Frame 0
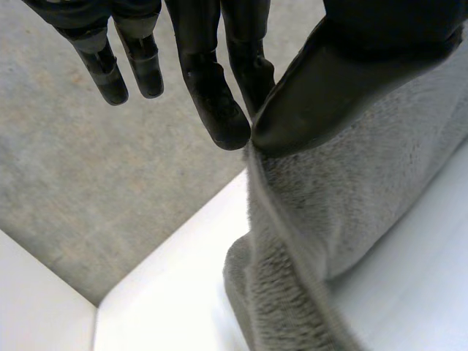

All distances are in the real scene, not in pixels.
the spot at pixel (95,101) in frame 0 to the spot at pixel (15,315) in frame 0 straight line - 0.423 meters
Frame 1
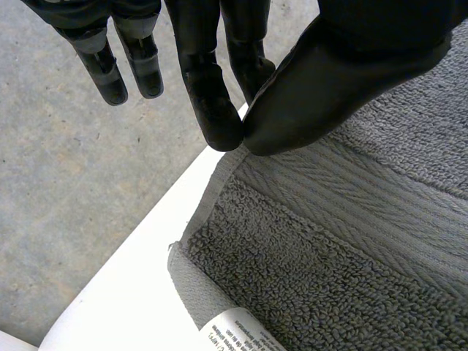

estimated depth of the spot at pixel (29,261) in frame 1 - 0.448 meters
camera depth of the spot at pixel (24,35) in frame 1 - 0.423 meters
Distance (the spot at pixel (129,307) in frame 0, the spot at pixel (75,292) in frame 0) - 0.162 meters
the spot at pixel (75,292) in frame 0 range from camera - 0.629 meters
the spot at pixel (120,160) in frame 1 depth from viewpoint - 0.494 meters
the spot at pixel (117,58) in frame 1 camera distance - 0.478 meters
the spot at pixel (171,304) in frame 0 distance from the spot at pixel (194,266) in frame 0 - 0.077 meters
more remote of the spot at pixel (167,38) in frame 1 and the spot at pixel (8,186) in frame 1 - The spot at pixel (167,38) in frame 1
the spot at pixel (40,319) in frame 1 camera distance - 0.460 meters
